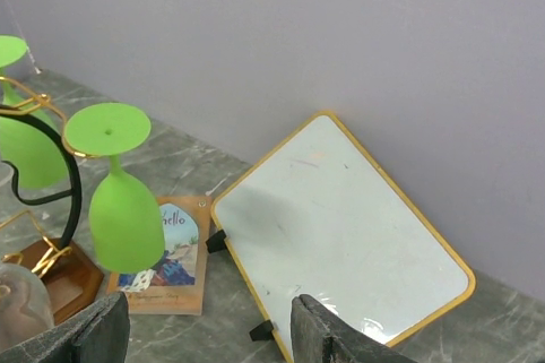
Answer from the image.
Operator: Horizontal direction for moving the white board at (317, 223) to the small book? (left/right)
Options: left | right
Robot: left
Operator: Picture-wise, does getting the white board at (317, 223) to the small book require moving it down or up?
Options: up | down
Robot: down
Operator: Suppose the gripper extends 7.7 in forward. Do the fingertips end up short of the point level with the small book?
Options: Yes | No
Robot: Yes
